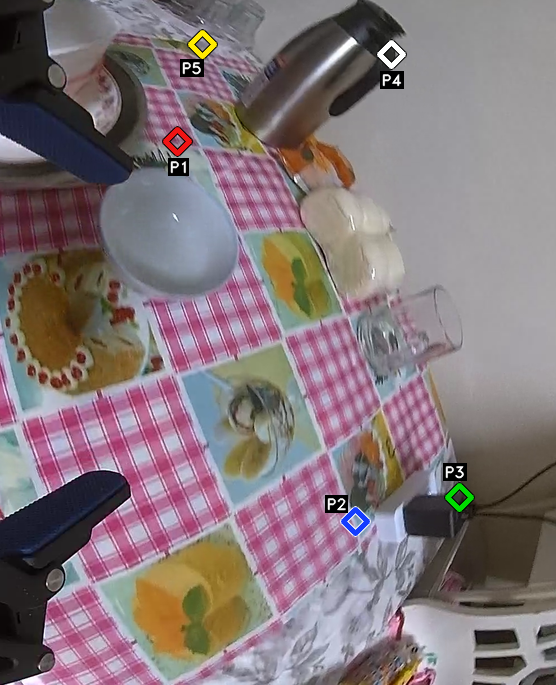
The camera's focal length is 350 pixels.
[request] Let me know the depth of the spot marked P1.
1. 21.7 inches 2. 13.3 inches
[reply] 2. 13.3 inches
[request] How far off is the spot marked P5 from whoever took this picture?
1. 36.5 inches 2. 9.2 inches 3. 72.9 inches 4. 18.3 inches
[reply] 4. 18.3 inches
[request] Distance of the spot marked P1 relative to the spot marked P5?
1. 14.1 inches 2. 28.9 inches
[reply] 1. 14.1 inches
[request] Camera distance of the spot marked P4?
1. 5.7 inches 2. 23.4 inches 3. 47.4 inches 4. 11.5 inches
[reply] 4. 11.5 inches
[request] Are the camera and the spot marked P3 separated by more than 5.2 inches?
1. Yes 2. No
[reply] 1. Yes
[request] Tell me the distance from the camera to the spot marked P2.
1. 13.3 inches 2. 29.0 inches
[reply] 1. 13.3 inches
